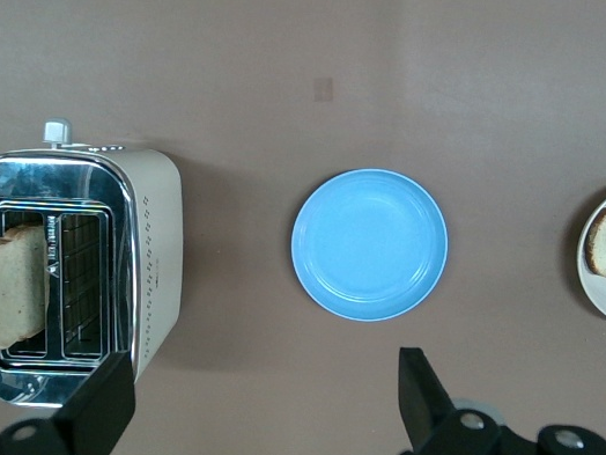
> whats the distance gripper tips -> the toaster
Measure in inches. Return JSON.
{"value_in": 11.5}
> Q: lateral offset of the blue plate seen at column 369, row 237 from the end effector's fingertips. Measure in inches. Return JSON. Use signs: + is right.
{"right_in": 4.1}
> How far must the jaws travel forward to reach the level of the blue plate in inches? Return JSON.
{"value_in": 16.6}
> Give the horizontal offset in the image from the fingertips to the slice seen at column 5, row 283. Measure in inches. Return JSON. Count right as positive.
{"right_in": -9.6}
